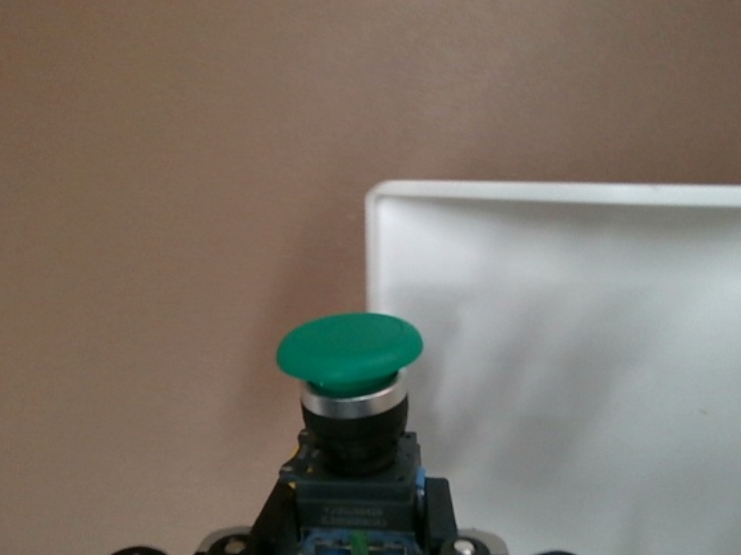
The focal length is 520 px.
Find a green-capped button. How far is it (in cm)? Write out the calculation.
Location: (350, 353)
Opposite edges: (277, 354), (418, 354)
Span in the image = 418 - 277 = 141 px
True span ≈ 3.7 cm
Distance = focal length · true span / span in the image = 520 · 3.7 / 141 = 13.6 cm
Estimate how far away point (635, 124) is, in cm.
24.1
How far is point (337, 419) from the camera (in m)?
0.13
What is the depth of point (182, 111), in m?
0.27
